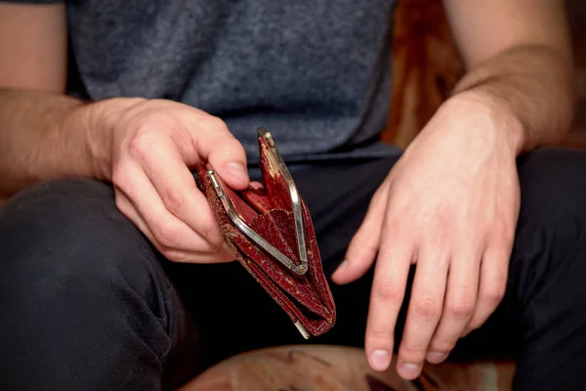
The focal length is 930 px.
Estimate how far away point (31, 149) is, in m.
0.60
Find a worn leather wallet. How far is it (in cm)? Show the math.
Pixel: (273, 239)
Endpoints: (209, 165), (322, 331)
Size in the image = sqrt((322 - 209)^2 + (331 - 165)^2) = 201 px
True size ≈ 10.0 cm
Distance = focal length * true size / size in the image = 930 * 10.0 / 201 = 46.3 cm
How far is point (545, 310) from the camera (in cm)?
50.1
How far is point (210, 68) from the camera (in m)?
0.64
